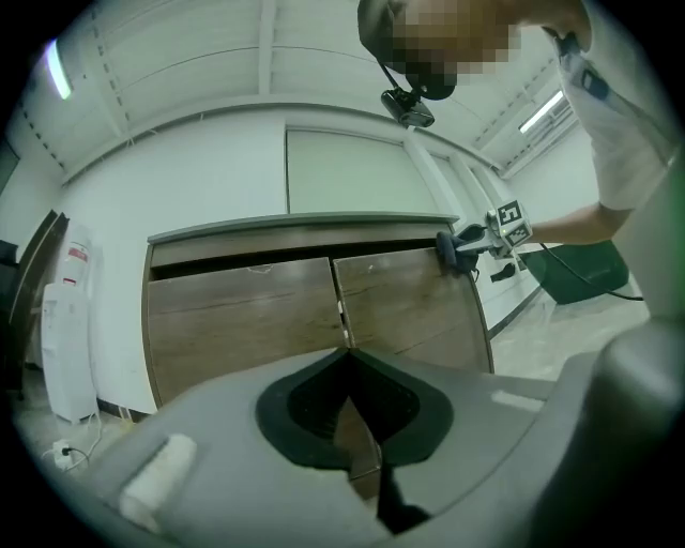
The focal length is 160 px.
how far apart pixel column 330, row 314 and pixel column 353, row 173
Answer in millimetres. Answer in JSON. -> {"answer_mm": 1427}
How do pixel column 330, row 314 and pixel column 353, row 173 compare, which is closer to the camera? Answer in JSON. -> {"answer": "pixel column 330, row 314"}
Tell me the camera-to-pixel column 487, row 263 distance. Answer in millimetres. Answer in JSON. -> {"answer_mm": 1492}
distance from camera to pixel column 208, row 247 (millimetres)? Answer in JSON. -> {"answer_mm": 237}
